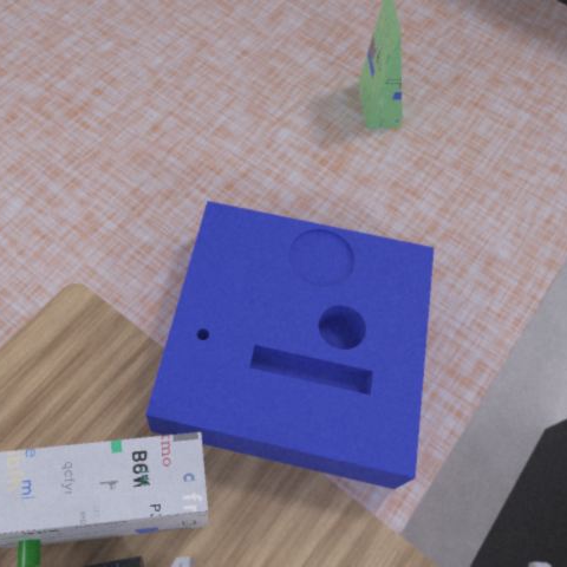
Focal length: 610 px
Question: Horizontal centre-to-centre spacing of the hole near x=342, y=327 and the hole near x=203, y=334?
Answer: 4.3 in

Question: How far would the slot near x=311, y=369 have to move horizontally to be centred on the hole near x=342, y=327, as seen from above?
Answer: 1.7 in

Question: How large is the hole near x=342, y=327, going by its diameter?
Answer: 1.5 in

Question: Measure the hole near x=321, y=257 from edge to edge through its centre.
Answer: 2.2 in

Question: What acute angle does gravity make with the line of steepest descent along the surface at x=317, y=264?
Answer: 90°

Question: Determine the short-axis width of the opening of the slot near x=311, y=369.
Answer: 0.8 in

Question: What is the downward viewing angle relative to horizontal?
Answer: 62°

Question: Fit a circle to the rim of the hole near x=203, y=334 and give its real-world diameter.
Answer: 0.4 in

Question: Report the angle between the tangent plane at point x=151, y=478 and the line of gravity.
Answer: 90°

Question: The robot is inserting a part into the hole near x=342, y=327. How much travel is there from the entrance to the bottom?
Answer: 1.0 in

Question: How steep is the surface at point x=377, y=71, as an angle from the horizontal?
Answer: 90°

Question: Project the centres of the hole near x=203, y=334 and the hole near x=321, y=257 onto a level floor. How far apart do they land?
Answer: 4.7 in

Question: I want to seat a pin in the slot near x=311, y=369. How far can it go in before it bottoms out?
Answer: 0.7 in

